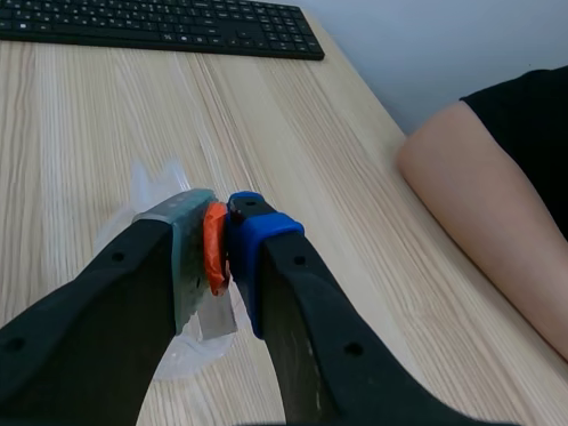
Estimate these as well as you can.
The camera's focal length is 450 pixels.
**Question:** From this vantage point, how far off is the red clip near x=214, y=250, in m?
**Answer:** 0.116

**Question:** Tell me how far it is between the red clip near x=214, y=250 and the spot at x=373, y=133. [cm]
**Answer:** 43.4

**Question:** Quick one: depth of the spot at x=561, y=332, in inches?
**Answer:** 14.5

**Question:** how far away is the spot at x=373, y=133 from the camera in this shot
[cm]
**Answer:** 51.9

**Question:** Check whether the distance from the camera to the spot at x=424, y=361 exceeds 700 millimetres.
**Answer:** no

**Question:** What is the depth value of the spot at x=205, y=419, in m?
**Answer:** 0.269

